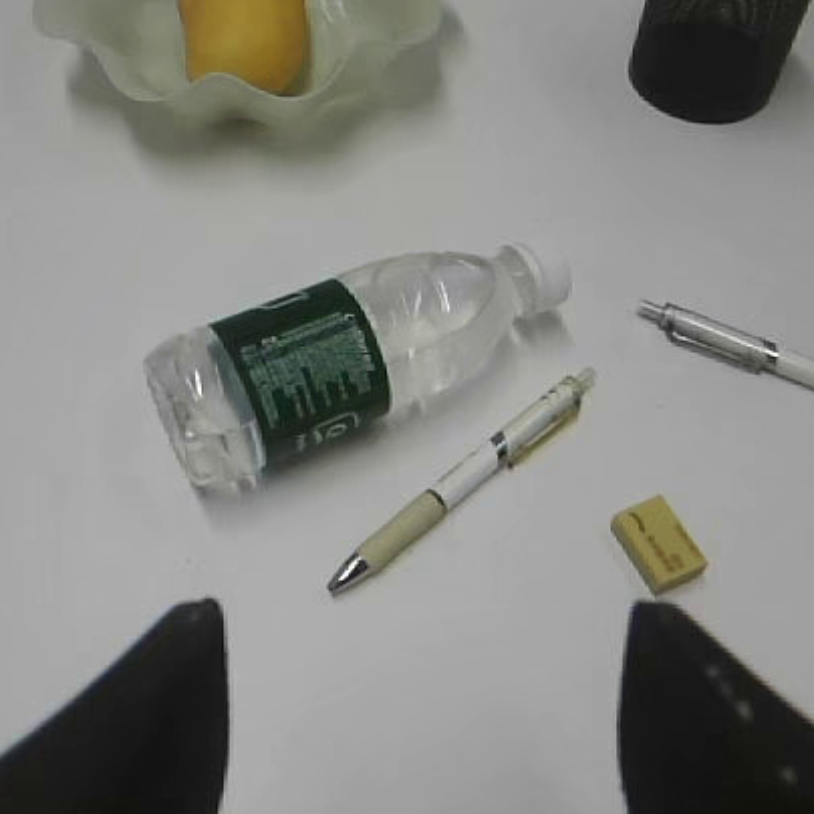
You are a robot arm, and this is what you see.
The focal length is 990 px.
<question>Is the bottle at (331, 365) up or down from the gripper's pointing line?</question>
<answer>Shift down.</answer>
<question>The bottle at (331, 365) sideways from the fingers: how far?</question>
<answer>Around 3.0 centimetres to the left.</answer>
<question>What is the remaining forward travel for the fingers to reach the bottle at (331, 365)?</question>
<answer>24.8 centimetres from the fingertips.</answer>
